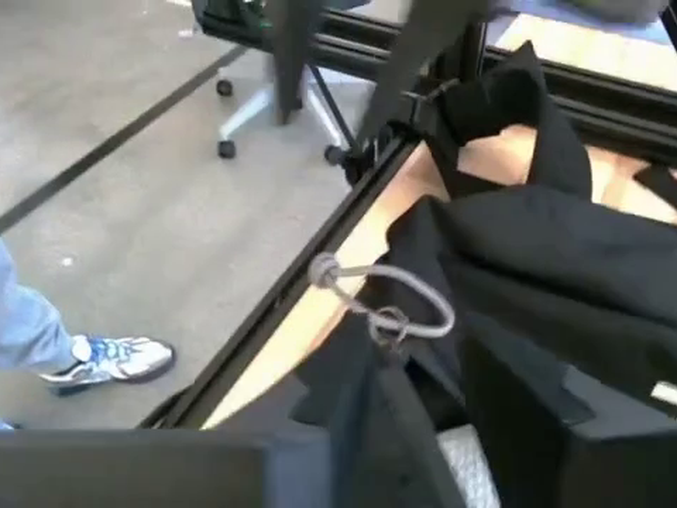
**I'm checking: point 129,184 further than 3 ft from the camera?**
yes

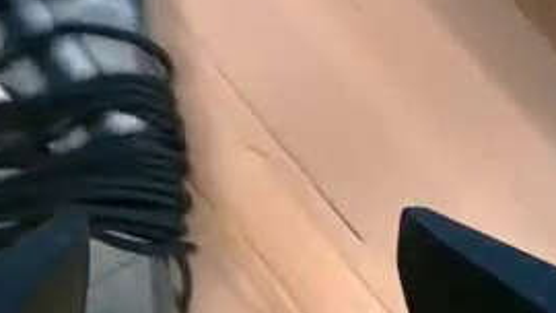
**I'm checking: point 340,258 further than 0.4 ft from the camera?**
yes

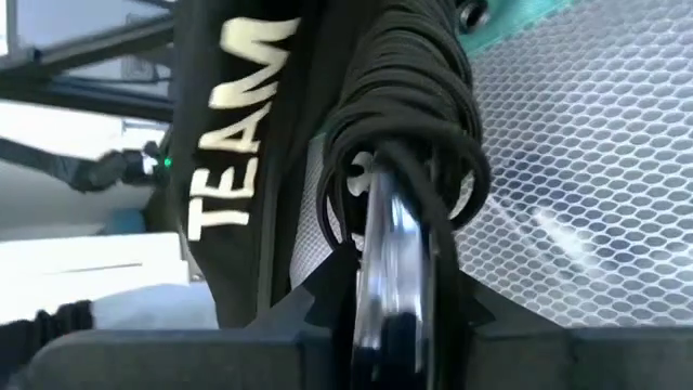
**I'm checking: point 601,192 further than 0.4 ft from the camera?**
yes

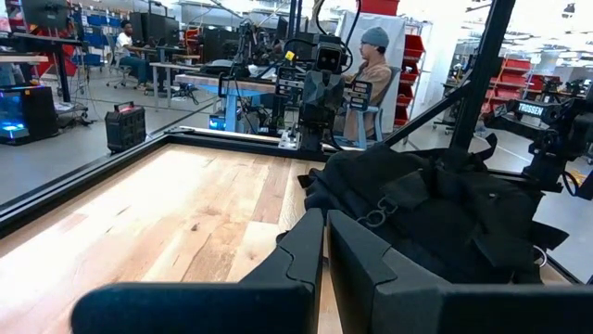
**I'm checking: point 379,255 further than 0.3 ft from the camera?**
no

